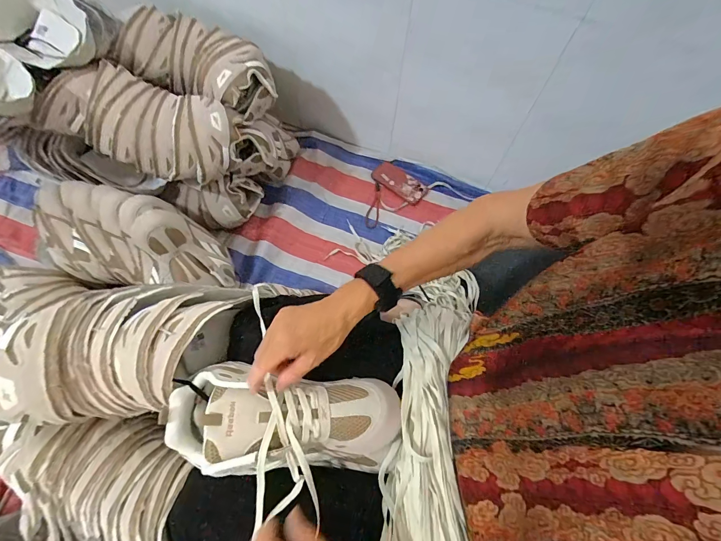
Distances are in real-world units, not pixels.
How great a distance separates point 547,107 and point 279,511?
2.687 feet

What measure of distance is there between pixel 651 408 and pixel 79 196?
87.8cm

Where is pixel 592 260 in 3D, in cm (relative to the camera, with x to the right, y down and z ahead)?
(16.5, -0.7, 23.5)

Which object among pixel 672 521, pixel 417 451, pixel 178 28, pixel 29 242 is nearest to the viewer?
pixel 672 521

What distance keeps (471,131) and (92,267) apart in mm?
963

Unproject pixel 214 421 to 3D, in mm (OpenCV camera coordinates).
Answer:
(-153, 158, 345)

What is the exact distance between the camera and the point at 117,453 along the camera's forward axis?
17.36 inches

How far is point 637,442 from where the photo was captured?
190mm

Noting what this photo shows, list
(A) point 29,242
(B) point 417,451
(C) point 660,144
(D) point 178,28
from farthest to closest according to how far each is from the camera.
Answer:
(A) point 29,242, (D) point 178,28, (B) point 417,451, (C) point 660,144

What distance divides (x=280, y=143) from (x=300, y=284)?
1.163ft

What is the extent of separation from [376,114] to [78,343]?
1.014 metres

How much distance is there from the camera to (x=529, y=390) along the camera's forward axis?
0.266m

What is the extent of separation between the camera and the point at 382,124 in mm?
1137

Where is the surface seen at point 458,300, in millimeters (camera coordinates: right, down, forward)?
(216, 66, 724)

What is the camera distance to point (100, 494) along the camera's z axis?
0.411 m

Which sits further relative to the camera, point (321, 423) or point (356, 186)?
point (356, 186)

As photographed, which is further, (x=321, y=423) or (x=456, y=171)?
(x=456, y=171)

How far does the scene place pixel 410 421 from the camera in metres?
0.379

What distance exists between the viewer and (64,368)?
379 mm

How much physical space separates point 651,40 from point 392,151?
0.717 metres

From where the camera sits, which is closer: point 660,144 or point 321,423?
point 660,144

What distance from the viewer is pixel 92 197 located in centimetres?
64.4

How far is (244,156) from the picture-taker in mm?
824
